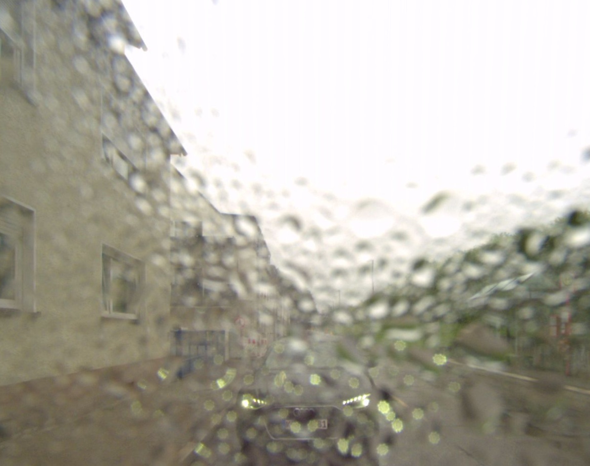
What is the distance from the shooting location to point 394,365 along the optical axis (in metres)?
19.7

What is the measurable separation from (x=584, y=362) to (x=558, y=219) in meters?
6.85

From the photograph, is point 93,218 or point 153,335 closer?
point 93,218

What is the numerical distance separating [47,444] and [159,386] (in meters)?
5.49

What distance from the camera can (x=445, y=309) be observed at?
3077cm

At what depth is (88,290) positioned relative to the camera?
26.0 ft

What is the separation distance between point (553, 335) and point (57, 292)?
14051 mm

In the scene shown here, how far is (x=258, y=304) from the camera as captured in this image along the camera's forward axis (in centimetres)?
2881

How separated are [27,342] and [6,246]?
49.9 inches

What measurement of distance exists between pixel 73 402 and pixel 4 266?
89.4 inches

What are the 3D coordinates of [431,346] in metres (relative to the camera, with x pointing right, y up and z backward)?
(7.48, -6.17, -24.23)

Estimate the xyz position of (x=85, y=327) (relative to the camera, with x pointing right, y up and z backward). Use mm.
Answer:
(-3529, -1602, -7666)

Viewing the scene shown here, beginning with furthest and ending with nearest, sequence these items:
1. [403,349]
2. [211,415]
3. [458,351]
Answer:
[403,349] > [458,351] > [211,415]

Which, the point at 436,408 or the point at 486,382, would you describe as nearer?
the point at 436,408

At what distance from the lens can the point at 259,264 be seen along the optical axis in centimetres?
2966

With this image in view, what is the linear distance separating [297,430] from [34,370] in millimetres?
3773

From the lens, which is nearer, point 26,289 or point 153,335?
point 26,289

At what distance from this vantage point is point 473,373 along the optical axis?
14.9 metres

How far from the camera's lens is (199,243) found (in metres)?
28.1

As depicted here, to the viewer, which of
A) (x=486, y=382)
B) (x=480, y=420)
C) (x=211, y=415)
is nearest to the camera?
(x=480, y=420)

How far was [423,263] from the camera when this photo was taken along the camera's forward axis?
3577 centimetres

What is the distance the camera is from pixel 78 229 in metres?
7.76

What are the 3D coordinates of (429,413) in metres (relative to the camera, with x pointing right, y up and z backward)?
(2.65, -3.51, -8.43)
